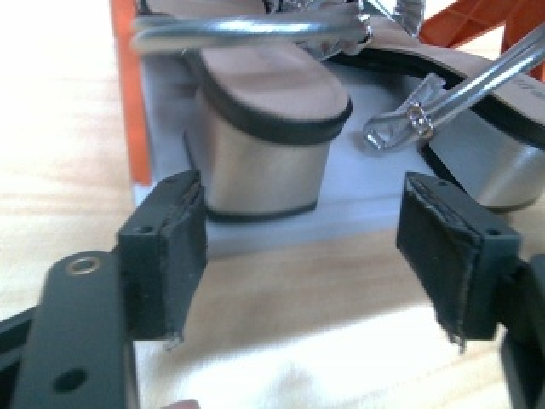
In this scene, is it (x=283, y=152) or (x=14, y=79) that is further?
(x=14, y=79)

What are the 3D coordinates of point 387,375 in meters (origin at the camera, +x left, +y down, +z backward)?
(-0.043, 0.064, -0.137)

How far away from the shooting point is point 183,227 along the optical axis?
0.083m

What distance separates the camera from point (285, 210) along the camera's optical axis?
15.2 cm

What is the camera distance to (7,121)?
0.169 m

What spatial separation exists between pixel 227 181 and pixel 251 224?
0.024m

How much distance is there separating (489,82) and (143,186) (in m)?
0.146

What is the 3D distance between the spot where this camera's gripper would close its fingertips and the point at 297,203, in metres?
0.042

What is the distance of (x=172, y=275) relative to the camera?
0.079 m

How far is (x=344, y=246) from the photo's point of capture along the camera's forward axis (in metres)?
0.169

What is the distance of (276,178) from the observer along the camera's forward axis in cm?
13.5

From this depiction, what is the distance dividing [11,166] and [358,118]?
0.175m

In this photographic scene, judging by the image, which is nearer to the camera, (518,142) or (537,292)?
(537,292)

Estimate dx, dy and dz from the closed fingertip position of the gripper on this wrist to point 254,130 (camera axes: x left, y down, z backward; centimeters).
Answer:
(1.8, -2.5, -0.6)

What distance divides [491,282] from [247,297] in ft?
0.295

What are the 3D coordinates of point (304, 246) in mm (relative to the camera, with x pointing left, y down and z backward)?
(-14, 18, -164)

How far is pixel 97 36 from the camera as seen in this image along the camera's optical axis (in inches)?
8.80

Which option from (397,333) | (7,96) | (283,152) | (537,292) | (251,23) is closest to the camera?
(537,292)

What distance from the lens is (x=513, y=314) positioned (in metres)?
0.071

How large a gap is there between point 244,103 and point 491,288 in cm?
8.3

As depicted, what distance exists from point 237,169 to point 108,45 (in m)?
0.149

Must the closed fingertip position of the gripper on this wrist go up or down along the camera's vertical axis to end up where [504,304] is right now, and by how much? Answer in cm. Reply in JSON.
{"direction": "down", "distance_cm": 1.8}

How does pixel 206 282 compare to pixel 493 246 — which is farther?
pixel 206 282

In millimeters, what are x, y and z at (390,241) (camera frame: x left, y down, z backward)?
(-57, 18, -177)

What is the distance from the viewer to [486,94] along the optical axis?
15.0 cm

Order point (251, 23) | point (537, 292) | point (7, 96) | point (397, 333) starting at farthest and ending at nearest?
point (7, 96) > point (397, 333) > point (251, 23) > point (537, 292)

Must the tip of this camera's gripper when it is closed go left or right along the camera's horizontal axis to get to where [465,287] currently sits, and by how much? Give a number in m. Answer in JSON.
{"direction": "right", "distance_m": 0.028}
